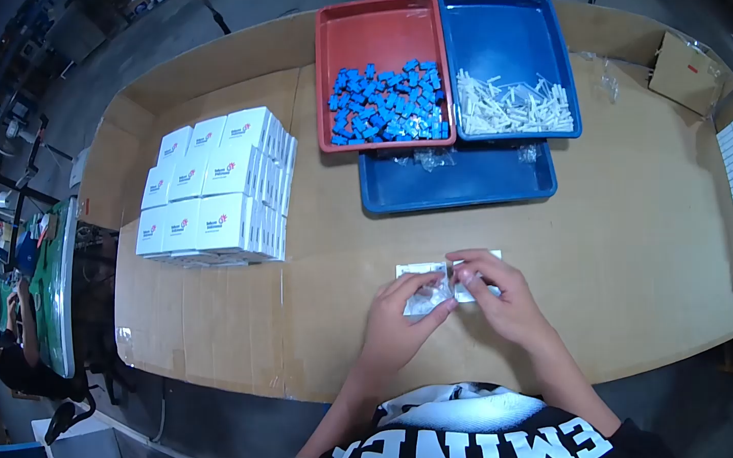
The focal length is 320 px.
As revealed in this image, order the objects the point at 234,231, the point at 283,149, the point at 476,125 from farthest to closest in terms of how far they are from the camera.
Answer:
the point at 283,149 > the point at 476,125 > the point at 234,231

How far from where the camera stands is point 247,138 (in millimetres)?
502

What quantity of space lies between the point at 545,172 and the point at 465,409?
43.2cm

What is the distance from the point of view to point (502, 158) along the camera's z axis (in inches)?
21.87

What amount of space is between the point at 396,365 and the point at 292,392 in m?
0.27

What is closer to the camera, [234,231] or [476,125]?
[234,231]

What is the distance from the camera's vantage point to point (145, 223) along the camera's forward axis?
1.605 ft

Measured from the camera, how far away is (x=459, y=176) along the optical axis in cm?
55.1

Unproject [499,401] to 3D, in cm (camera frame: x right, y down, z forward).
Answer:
(15.4, 20.1, 30.5)

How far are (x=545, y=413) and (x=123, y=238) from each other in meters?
1.05

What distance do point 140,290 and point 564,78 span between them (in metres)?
1.07

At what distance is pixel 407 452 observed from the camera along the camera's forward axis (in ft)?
0.84

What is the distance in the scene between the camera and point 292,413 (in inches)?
52.74

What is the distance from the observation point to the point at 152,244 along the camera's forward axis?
18.71 inches

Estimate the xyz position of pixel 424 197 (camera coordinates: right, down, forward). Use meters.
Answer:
(0.099, -0.056, 0.538)

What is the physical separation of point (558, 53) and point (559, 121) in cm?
14.6

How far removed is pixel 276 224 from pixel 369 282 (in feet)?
0.67

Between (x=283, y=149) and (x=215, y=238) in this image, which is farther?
(x=283, y=149)

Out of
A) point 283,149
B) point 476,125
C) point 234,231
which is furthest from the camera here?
point 283,149

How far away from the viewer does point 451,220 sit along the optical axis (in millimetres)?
548

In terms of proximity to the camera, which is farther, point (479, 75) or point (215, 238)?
point (479, 75)

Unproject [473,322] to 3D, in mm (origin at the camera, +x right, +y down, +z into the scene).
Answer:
(179, 156, 491)

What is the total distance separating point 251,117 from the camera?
20.46 inches
